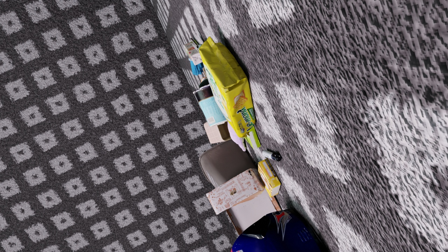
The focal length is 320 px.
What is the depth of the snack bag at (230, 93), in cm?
80.7
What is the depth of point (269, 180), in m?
0.963
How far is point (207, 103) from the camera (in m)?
0.932
